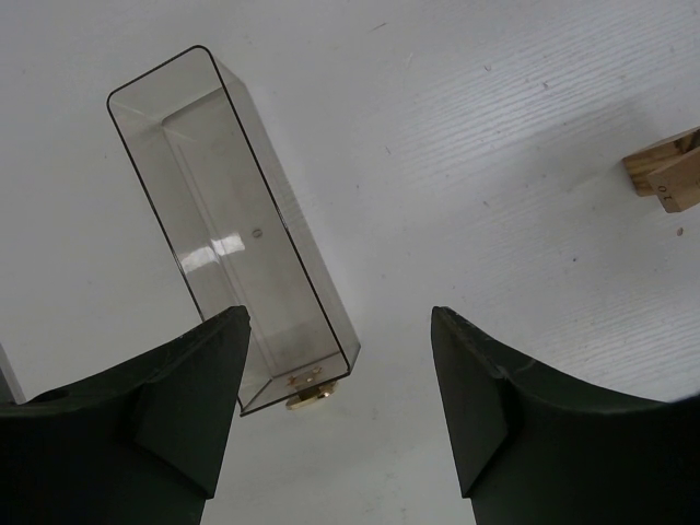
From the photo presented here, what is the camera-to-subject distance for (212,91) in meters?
0.321

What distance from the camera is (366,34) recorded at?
0.999 ft

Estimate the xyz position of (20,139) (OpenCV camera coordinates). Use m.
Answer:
(-0.272, -0.105, 0.346)

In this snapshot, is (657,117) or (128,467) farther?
(657,117)

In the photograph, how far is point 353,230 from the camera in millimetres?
318

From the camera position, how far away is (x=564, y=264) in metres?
0.300

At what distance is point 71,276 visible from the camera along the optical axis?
35.1cm

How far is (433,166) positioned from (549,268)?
109mm

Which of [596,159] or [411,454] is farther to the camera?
[411,454]

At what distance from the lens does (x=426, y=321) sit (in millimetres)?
317

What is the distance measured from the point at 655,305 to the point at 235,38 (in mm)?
358

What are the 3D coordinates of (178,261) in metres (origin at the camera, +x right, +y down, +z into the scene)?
(-0.112, -0.004, 0.273)

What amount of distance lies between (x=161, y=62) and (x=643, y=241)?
37.6 centimetres

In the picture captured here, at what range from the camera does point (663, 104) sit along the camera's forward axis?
0.283 metres

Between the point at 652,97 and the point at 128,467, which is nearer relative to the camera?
the point at 128,467

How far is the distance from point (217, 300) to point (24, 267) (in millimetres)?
186

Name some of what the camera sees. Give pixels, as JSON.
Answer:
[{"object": "clear box", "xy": [235, 219]}]

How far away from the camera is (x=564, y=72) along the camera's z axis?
0.290 m
